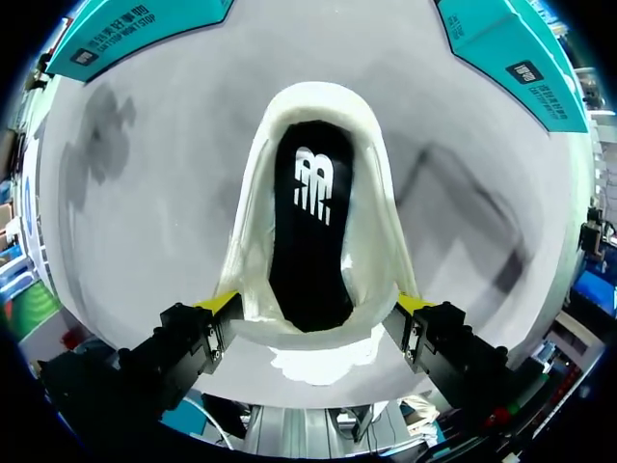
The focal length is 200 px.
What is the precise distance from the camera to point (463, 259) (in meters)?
0.219

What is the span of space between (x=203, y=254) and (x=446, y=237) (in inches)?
11.22

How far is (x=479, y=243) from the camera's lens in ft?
0.707

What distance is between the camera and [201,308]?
0.247ft

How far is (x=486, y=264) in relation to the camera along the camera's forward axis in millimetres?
224

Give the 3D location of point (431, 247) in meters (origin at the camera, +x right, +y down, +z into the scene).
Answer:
(0.140, 0.030, 0.212)

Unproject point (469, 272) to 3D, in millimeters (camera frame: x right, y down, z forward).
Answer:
(225, 73, 224)

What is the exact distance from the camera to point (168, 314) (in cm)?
6.3

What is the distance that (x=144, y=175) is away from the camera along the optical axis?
7.15 inches

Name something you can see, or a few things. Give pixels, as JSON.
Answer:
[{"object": "dark insole", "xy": [308, 232]}]

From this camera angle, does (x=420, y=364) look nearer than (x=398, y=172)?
Yes

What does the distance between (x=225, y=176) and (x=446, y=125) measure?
255 mm

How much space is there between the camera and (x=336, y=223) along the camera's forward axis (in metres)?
0.154

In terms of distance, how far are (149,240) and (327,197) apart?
0.225m

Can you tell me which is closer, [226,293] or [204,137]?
[226,293]

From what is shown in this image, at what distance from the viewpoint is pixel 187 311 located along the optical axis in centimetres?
6.9

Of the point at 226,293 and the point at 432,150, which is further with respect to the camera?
the point at 432,150

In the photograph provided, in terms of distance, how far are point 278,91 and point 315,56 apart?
59mm
